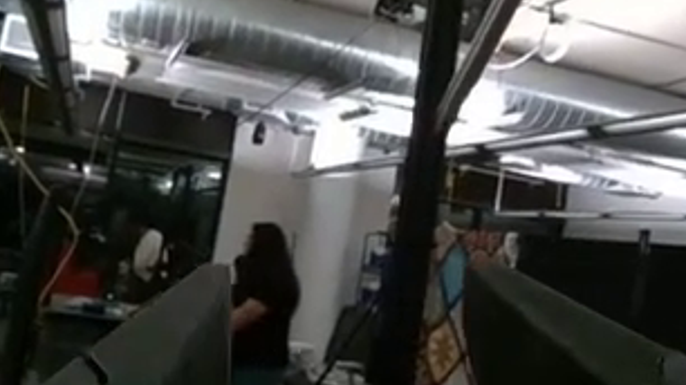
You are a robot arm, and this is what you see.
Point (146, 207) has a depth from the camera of 5.56 metres.
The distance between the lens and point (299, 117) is 5.95 metres.
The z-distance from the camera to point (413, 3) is 4.14 metres.
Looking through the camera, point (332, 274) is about 5.77 metres away.
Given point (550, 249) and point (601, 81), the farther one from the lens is point (601, 81).
